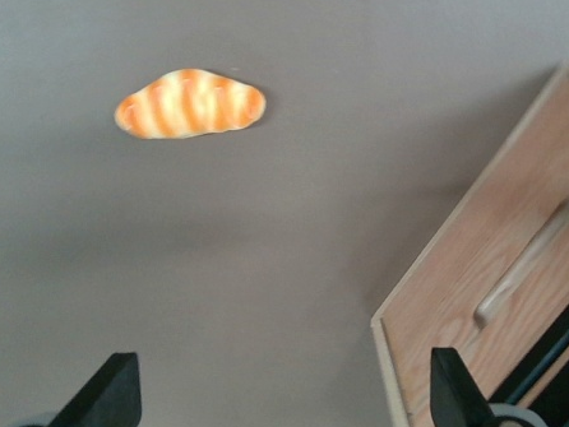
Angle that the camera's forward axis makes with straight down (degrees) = 20
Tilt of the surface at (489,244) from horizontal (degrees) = 89
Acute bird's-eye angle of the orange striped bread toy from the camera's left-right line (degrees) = 1
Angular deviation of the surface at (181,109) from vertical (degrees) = 86
